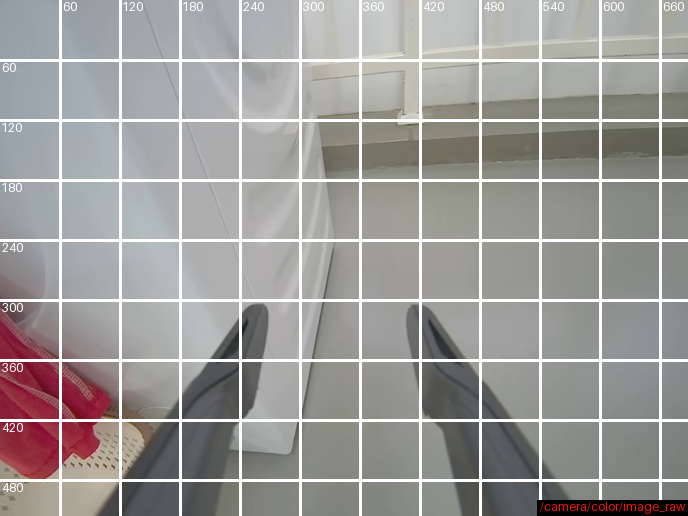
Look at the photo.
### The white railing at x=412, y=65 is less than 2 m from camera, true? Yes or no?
yes

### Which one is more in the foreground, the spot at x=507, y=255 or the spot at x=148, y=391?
the spot at x=148, y=391

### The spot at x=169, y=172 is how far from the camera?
0.193 m

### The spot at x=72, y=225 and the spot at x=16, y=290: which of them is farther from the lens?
the spot at x=16, y=290

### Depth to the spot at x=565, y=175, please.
0.908 m

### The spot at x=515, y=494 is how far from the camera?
0.054 m

